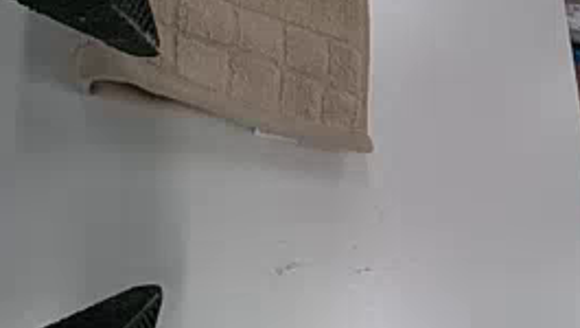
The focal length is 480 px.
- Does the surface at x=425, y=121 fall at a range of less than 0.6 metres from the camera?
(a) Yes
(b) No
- a
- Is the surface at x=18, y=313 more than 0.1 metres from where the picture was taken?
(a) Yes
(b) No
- a
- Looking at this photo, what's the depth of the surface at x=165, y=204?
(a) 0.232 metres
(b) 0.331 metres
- a
